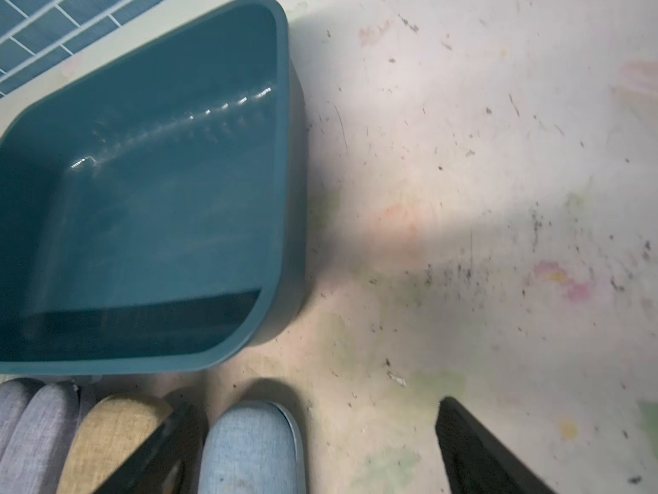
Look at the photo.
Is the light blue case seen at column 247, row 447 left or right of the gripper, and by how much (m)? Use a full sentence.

To be in line with the light blue case seen at column 247, row 447, the fingertips should slide 0.036 m to the left.

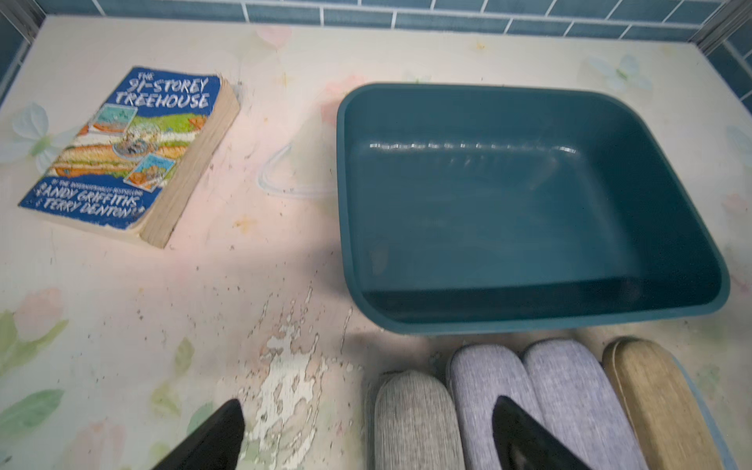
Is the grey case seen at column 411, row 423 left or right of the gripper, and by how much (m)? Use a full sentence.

To be in line with the grey case seen at column 411, row 423, the fingertips should slide 0.028 m to the right.

